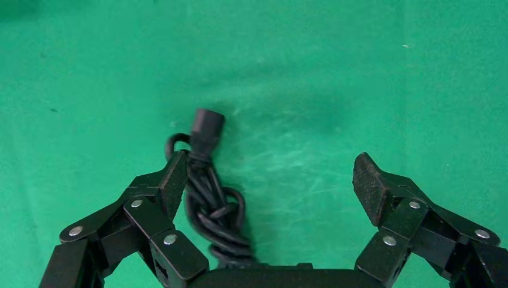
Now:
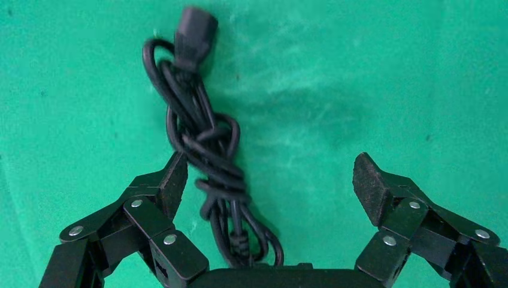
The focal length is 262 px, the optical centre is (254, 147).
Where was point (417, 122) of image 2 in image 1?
hidden
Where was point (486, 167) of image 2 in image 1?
hidden
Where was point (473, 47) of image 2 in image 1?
[430, 166]
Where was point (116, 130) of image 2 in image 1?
hidden
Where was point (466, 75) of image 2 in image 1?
[428, 186]
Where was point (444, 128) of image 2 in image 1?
hidden
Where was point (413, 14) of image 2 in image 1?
[383, 144]
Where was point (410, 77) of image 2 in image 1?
hidden
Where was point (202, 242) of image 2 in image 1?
out of view
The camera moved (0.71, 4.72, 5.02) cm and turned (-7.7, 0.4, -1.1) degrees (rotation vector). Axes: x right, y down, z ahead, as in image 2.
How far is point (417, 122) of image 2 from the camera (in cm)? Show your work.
Same point in image 1: hidden, so can't triangulate
Depth by eye ~ 15.9 cm
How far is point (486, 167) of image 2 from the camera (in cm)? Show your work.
Same point in image 1: hidden, so can't triangulate
Depth by eye ~ 16.4 cm
